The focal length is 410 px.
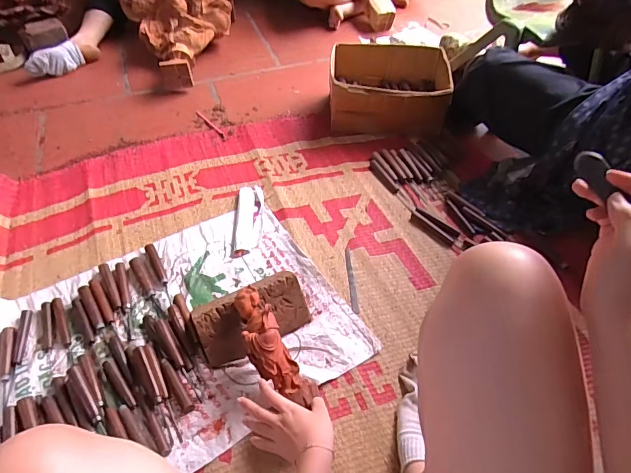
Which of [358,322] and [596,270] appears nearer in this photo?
[596,270]

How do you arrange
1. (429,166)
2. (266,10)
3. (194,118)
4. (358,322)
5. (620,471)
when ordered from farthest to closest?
1. (266,10)
2. (194,118)
3. (429,166)
4. (358,322)
5. (620,471)

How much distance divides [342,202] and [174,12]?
93.8cm

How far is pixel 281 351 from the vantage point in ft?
2.224

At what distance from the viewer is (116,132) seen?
119.2 cm

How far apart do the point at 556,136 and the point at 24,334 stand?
115.7cm

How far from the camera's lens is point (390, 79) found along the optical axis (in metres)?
1.255

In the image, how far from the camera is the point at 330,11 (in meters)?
1.582

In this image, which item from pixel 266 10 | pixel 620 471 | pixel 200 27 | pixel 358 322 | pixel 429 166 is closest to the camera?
pixel 620 471

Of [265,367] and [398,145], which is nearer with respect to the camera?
[265,367]

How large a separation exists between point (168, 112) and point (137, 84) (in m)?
0.223

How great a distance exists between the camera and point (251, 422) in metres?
0.605

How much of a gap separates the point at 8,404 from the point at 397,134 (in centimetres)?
104.5

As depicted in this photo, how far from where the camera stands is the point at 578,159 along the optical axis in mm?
382

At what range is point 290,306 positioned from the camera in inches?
31.10

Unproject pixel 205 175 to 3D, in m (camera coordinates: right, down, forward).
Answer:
(-0.289, -0.160, 1.077)

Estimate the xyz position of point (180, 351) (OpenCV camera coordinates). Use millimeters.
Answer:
(-249, 213, 759)

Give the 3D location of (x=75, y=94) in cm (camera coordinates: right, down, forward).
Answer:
(-77.7, -45.8, 132.9)

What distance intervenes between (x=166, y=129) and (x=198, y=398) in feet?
2.644

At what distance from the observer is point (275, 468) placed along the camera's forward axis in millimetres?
652

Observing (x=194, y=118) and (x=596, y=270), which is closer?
(x=596, y=270)

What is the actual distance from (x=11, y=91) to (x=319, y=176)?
1072 mm

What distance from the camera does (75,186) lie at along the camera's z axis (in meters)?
1.044
